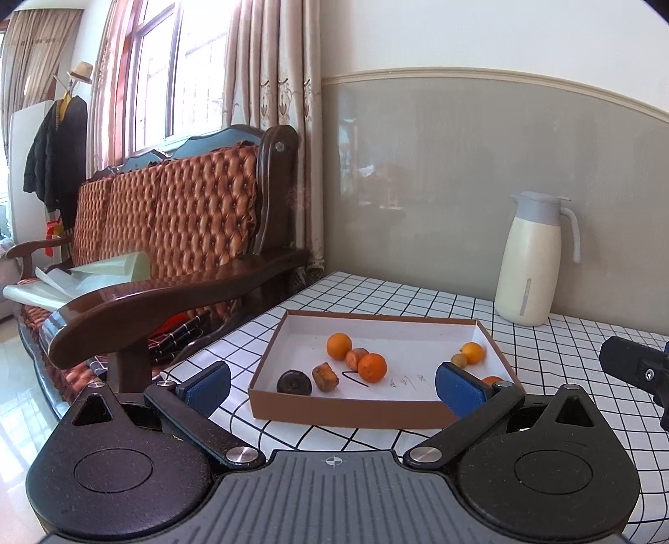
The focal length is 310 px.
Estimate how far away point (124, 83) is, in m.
1.323
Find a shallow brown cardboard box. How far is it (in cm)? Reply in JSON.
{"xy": [346, 408], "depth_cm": 32.5}
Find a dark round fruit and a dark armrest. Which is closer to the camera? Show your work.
Dark round fruit: at (293, 383), depth ≈ 36.9 cm
Dark armrest: at (167, 299), depth ≈ 45.6 cm
Compare the depths: 36.9 < 45.6
Closer to the camera: dark round fruit
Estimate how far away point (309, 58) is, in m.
0.683
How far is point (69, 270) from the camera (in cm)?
127.2
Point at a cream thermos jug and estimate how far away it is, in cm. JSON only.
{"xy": [533, 260], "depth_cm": 52.4}
